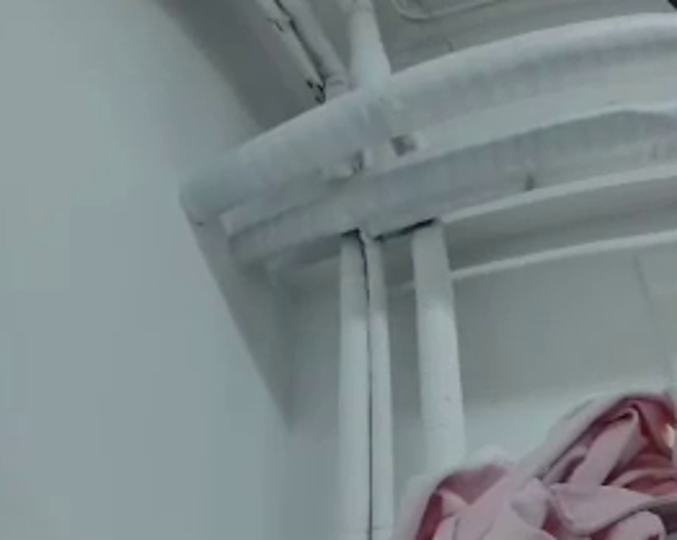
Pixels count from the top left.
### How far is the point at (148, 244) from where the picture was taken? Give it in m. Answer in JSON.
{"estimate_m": 0.773}

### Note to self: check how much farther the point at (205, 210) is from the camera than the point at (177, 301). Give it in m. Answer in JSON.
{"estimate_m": 0.184}

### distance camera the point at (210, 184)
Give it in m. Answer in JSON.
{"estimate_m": 1.013}

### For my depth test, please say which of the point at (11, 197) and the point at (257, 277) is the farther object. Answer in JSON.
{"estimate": "point at (257, 277)"}

